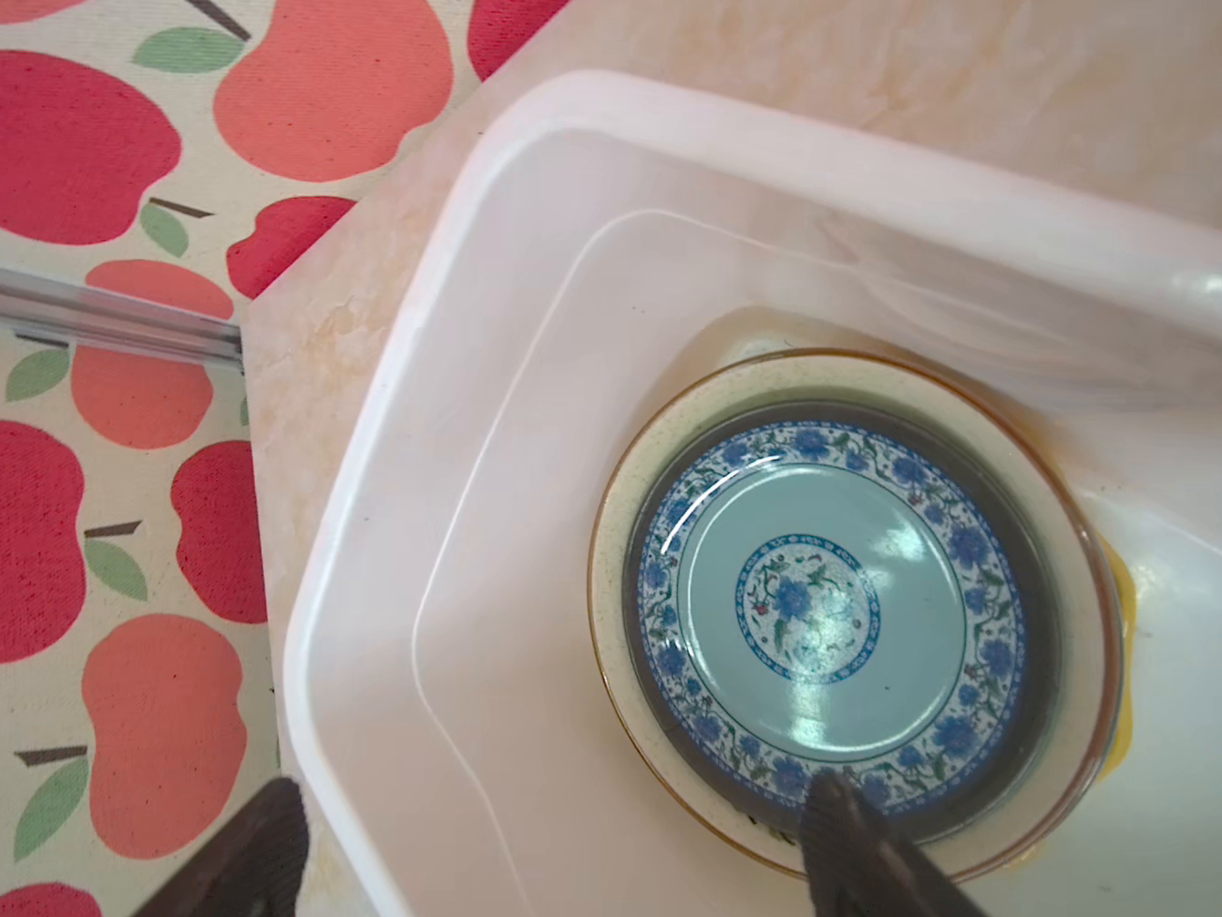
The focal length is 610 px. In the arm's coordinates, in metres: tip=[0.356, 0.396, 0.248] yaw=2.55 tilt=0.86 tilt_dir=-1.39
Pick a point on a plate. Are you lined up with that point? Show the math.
Plate: at (855, 608)
Going straight down, the gripper lands at: (840, 646)
Error right in the picture ≈ 0.005 m
Error up in the picture ≈ 0.013 m
Picture right, in the arm's axes = (cos(yaw), sin(yaw)) = (cos(2.55), sin(2.55)) = (-0.830, 0.558)
Picture up, in the arm's axes = (-sin(yaw), cos(yaw)) = (-0.558, -0.830)
Move = error right × picture right + error up × picture up = 0.005 × (-0.830, 0.558) + 0.013 × (-0.558, -0.830) = (-0.011, -0.008) m
New position = tip + move = (0.356, 0.396) + (-0.011, -0.008) = (0.345, 0.388) m
Distance to move = √((-0.011)² + (-0.008)²) = 0.014 m
Lined up (within 0.02 m)? 0.014 < 0.02, so yes
